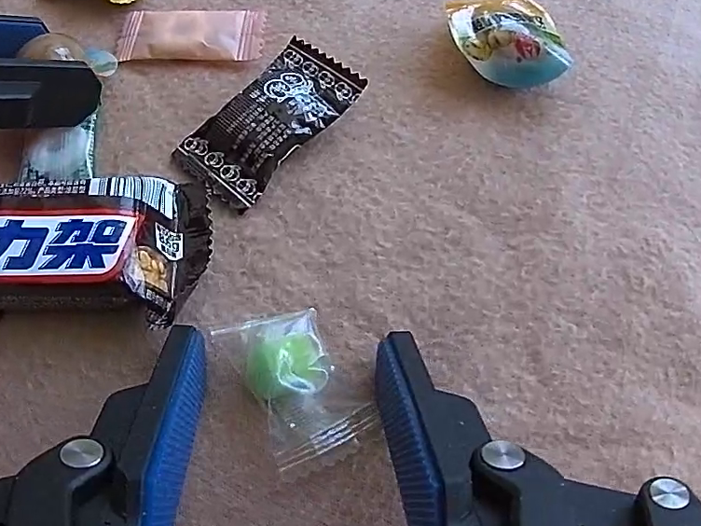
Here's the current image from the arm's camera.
The actual distance between the black candy wrapper located at (304, 89) and the pink wrapper located at (153, 34) is close to 56mm.
The breadth of the black candy wrapper located at (304, 89) is about 22mm.
